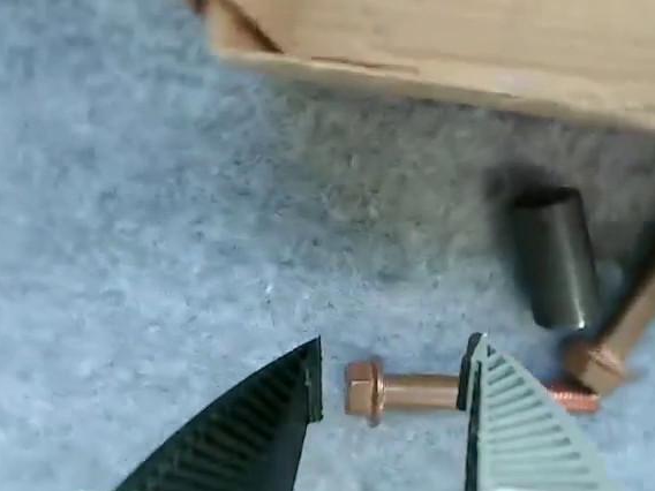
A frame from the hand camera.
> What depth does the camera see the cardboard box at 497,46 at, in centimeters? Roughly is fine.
The camera is 12 centimeters from the cardboard box at 497,46.
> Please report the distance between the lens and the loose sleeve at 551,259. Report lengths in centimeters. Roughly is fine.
Depth: 13 centimeters.
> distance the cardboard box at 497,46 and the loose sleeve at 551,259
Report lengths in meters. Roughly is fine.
Straight line: 0.05 meters.
